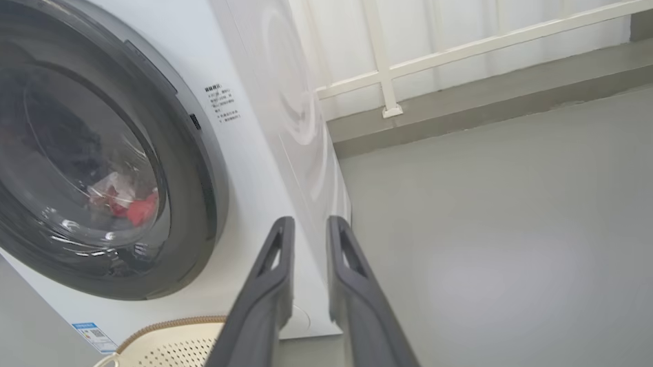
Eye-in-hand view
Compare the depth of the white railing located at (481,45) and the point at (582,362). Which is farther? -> the white railing located at (481,45)
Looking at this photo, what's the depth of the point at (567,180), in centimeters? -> 84.1 cm
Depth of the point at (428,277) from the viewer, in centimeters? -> 71.3 cm
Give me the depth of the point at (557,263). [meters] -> 0.650 m
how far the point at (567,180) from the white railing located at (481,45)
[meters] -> 0.618 m
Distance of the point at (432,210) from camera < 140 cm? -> yes
